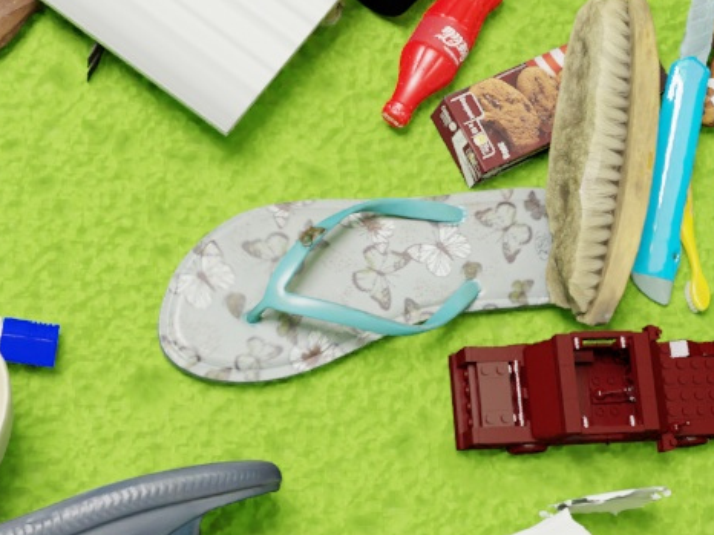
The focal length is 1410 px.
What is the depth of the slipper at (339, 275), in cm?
79.6
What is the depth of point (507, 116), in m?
0.845
